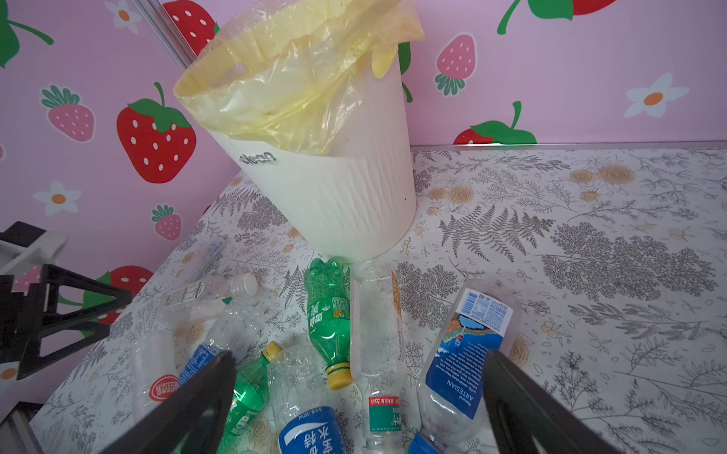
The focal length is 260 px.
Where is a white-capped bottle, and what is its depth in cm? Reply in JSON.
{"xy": [377, 327], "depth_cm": 29.5}
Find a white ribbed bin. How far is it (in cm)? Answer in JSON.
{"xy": [344, 196], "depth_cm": 31.4}
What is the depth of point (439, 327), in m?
0.330
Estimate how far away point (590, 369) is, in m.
0.261
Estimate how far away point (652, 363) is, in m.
0.249
